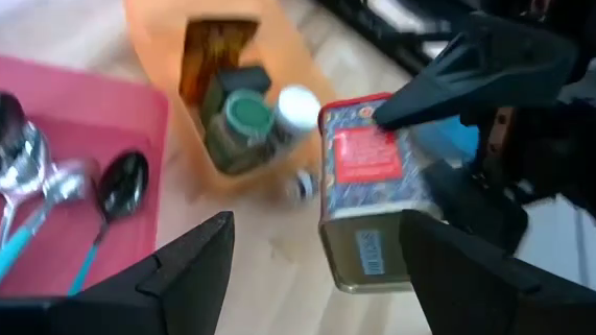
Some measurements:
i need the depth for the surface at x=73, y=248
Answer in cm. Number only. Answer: 28.2
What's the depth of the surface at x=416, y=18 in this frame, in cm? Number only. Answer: 71.2
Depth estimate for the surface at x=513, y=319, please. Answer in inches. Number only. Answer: 2.5
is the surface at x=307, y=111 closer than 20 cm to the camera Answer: no
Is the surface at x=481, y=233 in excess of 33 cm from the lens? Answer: no
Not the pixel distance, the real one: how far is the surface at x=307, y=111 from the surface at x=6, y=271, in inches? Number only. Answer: 10.8
